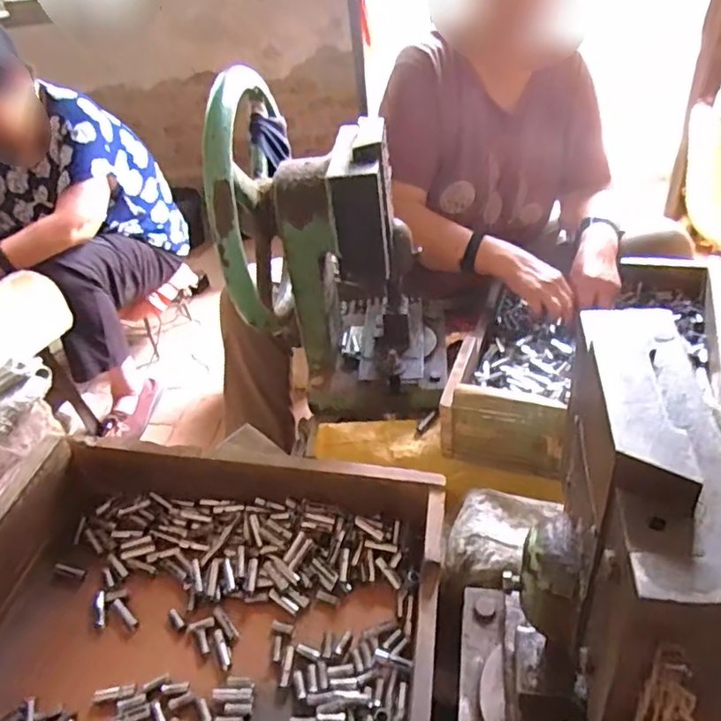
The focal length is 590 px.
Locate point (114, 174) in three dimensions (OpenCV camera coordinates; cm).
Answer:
(-63.9, -48.3, 153.1)

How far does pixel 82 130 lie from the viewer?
1.423 meters

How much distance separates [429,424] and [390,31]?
1478mm

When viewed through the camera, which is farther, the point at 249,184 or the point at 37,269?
the point at 37,269

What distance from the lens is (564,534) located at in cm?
37.5

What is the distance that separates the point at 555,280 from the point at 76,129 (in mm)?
1178

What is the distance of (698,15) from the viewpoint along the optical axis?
2.025m

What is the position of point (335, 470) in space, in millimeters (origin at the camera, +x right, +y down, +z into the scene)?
(-30, 132, 707)

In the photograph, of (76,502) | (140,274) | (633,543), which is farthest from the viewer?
(140,274)

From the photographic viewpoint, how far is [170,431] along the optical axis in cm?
161.7

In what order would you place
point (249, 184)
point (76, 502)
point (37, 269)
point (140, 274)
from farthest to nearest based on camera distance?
point (140, 274)
point (37, 269)
point (249, 184)
point (76, 502)

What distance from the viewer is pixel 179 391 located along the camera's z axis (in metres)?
1.746

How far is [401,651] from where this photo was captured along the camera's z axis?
589mm

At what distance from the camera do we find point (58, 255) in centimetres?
136.6

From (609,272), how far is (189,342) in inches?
56.43

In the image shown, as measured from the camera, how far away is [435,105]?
1069 mm

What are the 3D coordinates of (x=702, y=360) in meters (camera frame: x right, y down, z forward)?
(0.516, -0.001, 0.889)

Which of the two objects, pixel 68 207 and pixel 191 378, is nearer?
pixel 68 207

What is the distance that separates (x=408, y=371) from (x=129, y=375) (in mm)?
1113

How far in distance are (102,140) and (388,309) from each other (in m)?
1.017

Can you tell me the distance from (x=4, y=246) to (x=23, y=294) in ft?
0.812

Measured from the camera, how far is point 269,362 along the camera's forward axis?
1.202 m

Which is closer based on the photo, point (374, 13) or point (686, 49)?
point (374, 13)
